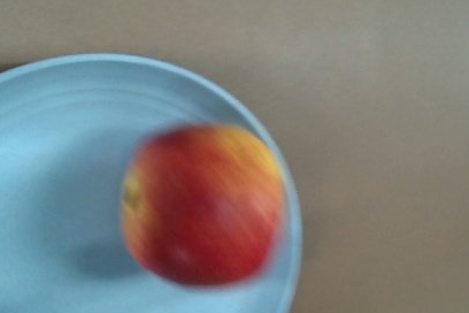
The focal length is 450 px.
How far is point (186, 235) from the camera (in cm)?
17.4
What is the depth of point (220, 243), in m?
0.175
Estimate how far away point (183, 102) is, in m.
0.219
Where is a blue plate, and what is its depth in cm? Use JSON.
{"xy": [12, 264], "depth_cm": 19.9}
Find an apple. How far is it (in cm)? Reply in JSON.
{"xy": [204, 183], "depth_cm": 17.1}
